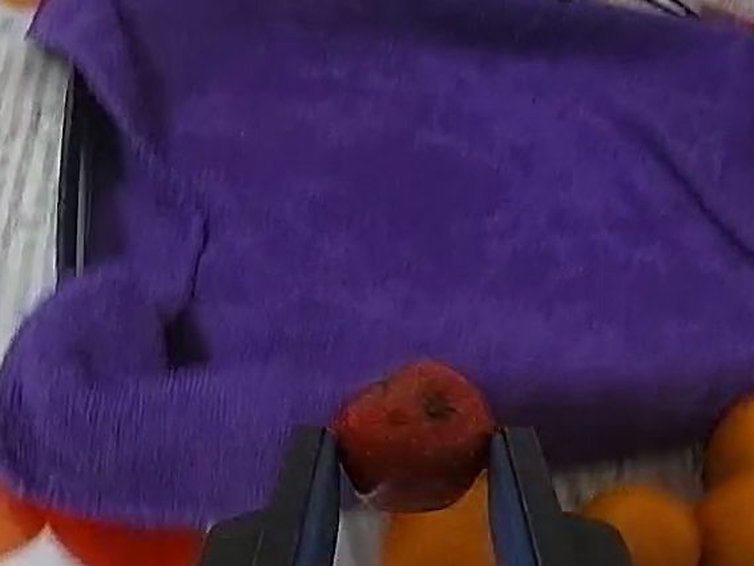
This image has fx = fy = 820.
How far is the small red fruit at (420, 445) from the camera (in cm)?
12.8
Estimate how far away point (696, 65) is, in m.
0.387
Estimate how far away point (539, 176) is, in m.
0.308
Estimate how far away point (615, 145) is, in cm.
33.7
